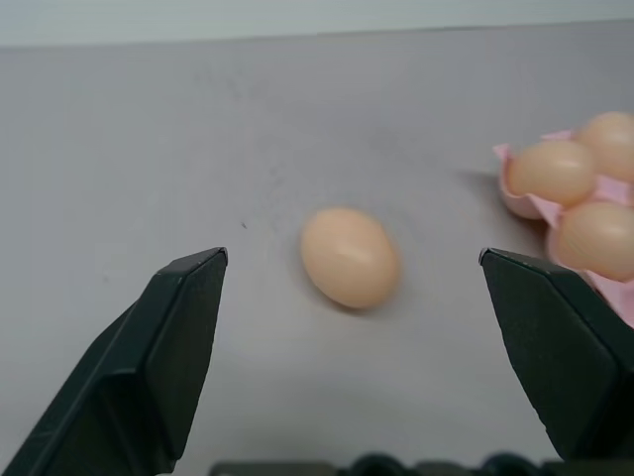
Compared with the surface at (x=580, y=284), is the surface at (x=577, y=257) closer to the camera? Nope
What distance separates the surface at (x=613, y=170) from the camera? 20 centimetres
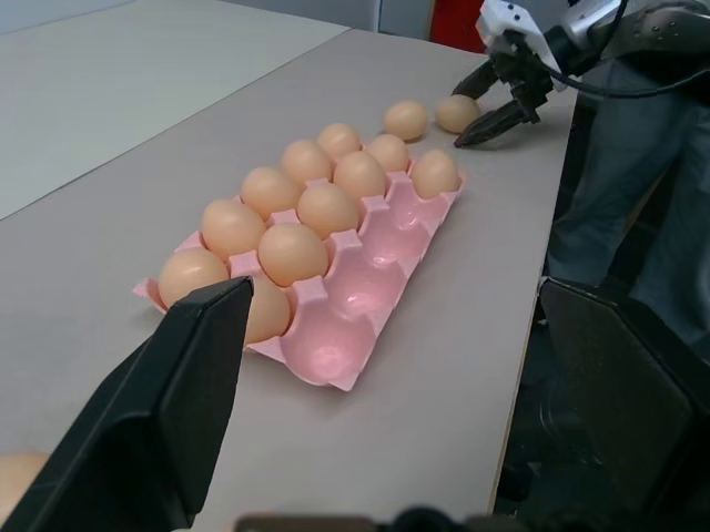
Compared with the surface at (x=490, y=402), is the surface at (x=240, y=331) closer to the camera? Yep
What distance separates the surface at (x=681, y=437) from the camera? 6 centimetres
